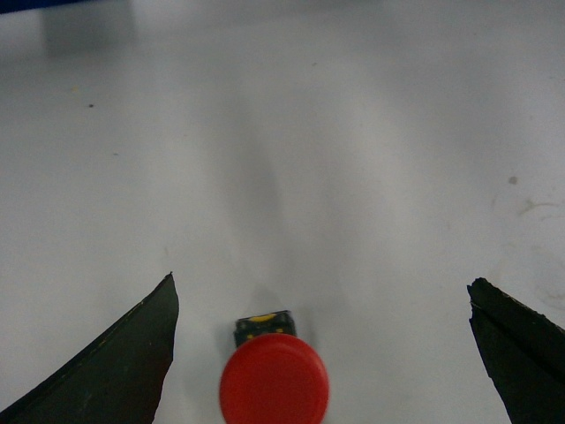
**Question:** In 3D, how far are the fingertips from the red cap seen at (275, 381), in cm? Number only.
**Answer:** 4.0

